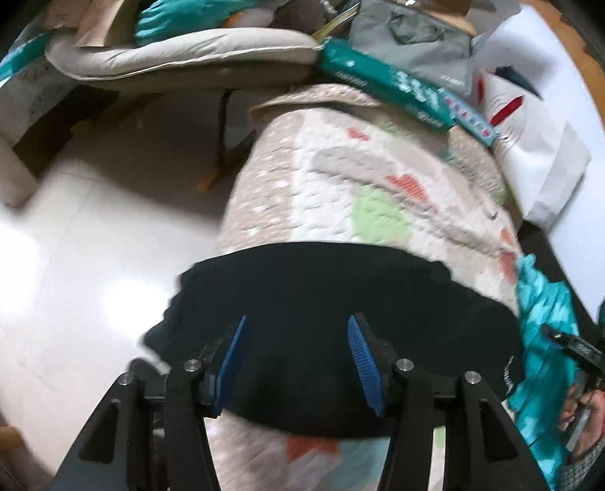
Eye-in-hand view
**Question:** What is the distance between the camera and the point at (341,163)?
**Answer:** 30.8 cm

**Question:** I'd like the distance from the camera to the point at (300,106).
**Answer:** 36.8 cm

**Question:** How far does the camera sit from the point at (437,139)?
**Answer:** 45.9 cm

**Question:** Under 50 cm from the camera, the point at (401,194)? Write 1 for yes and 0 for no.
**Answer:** 1

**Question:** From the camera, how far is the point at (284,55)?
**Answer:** 30.5 cm

